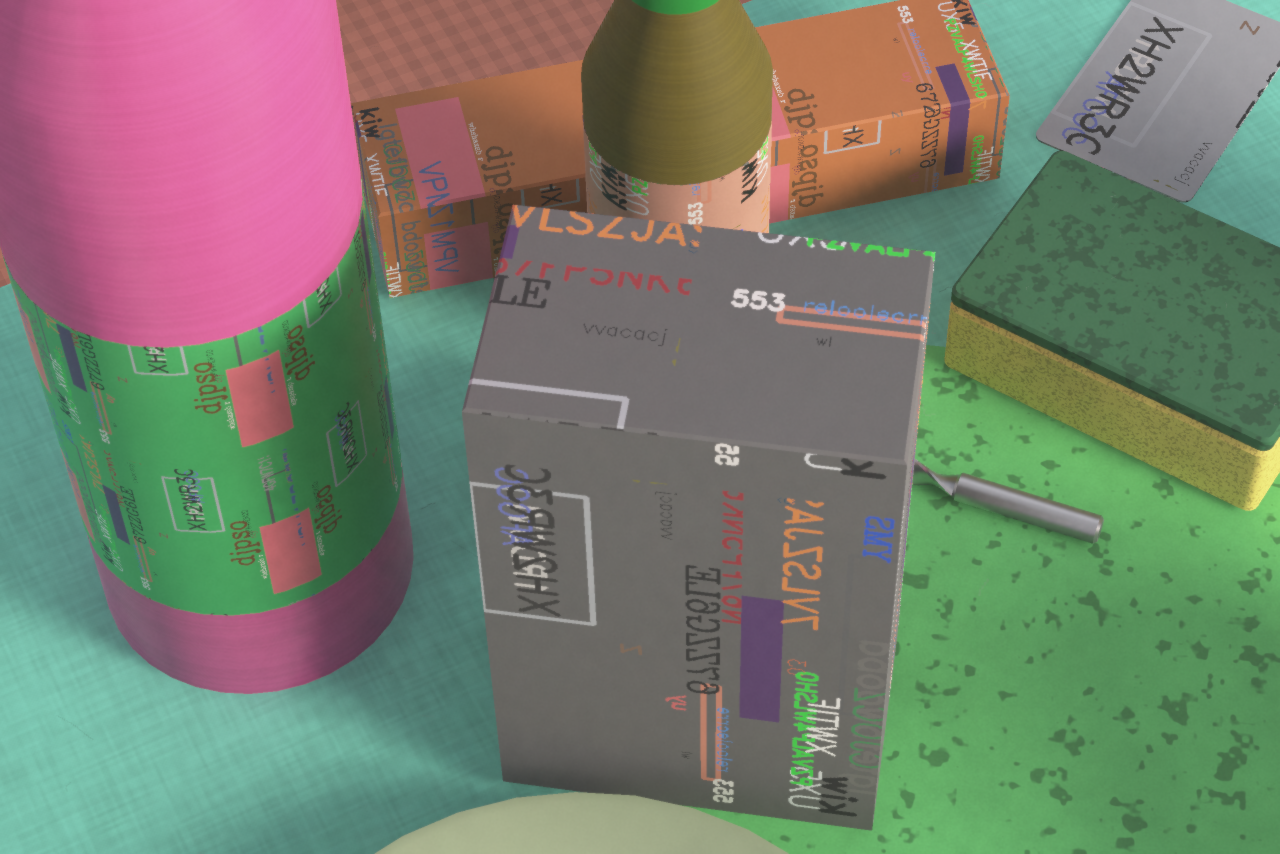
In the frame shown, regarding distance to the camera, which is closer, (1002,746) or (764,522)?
(764,522)

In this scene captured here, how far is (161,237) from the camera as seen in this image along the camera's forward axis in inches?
25.56

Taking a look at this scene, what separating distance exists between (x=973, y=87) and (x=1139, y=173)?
0.07m

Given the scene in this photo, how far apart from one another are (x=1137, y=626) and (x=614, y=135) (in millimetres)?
200

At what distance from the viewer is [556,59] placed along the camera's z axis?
2023 mm

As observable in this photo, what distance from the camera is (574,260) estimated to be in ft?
2.21

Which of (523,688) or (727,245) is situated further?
(523,688)

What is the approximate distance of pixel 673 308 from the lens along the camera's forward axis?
666mm

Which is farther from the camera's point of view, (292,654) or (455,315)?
(455,315)

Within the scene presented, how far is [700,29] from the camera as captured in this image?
0.75 meters

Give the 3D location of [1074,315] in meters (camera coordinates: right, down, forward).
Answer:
(0.124, -0.032, 0.830)

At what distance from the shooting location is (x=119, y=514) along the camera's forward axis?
0.75 metres

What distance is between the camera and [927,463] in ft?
2.77

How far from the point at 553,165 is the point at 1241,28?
0.24 m

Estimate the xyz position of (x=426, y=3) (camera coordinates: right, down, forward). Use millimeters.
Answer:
(-151, -299, 2057)

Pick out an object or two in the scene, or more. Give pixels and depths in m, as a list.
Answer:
- box (695, 508): 0.666 m

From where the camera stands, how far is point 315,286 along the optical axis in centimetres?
68.9

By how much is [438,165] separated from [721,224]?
110mm
